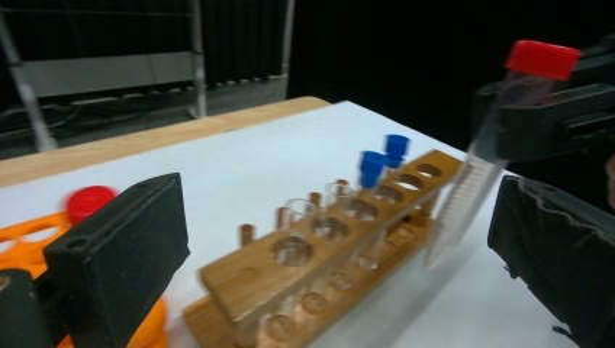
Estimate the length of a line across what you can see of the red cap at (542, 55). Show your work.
Physical size ≈ 1.1 cm
Edges: (539, 74), (545, 43)
Apparent size = sqrt((545 - 539)^2 + (74 - 43)^2) = 32 px
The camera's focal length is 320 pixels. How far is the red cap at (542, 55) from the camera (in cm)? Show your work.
Depth = focal length * physical size / apparent size = 320 * 1.1 / 32 = 11.0 cm
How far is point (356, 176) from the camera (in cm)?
40.5
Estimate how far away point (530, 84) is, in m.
0.118
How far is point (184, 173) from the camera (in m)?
0.362
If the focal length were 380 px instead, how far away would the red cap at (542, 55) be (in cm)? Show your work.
Depth = focal length * physical size / apparent size = 380 * 1.1 / 32 = 13.1 cm
